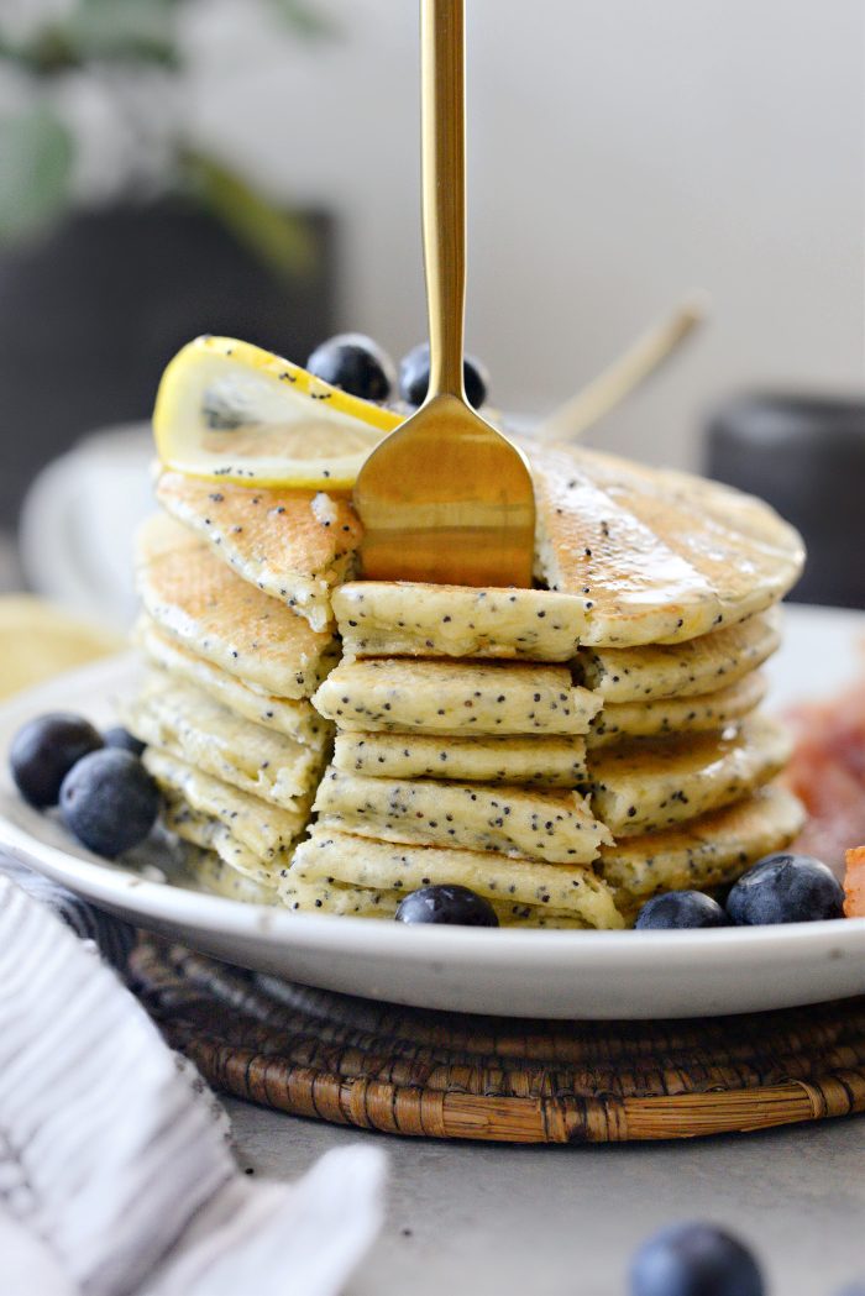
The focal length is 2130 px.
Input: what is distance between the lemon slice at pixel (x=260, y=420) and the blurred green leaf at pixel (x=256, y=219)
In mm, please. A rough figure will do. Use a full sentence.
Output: The blurred green leaf at pixel (x=256, y=219) lies at a distance from the lemon slice at pixel (x=260, y=420) of about 449 mm.
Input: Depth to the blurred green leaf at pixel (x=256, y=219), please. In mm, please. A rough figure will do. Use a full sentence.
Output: The depth of the blurred green leaf at pixel (x=256, y=219) is 747 mm.
